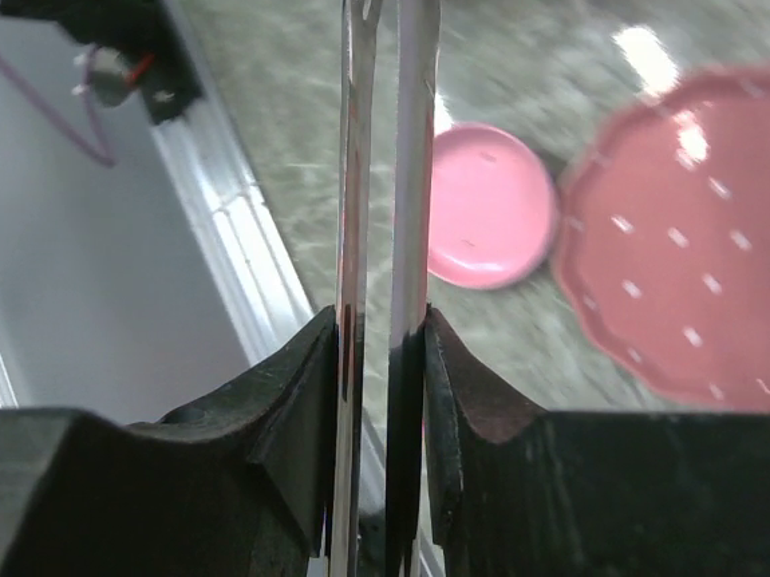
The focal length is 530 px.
For the pink speckled plate located at (686, 259), what's the left/right correction for the gripper? A rough figure will do.

The TCP must translate sideways to align with the pink speckled plate located at (686, 259), by 18 cm to the right.

Is the pink lid located at (492, 188) less than 13 cm away from the gripper tips or not?

Nope.

